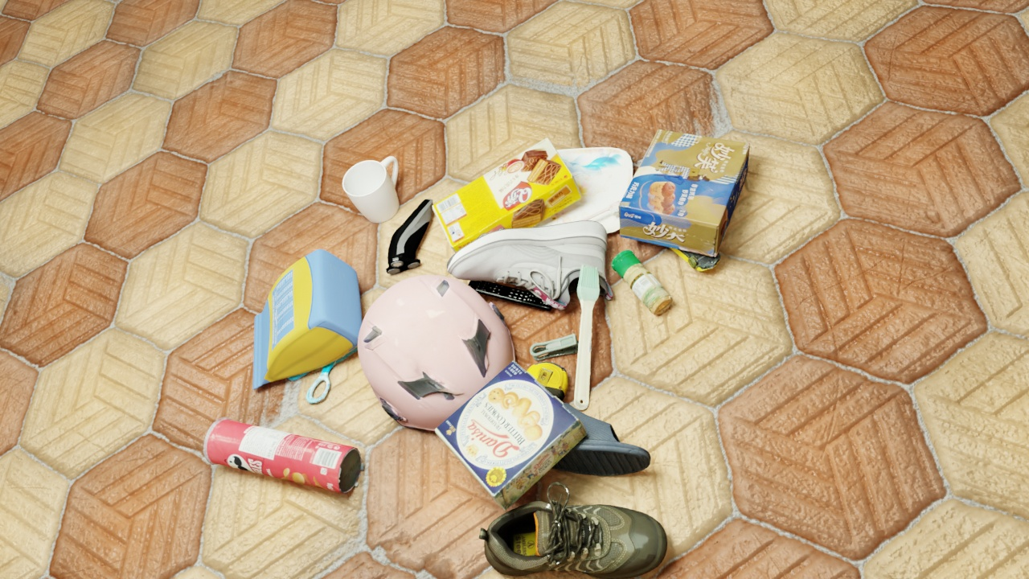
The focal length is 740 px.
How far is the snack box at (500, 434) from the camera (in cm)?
95.7
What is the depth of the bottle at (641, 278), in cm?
113.3
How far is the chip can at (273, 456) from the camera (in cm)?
109.6
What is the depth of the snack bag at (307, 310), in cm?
120.3
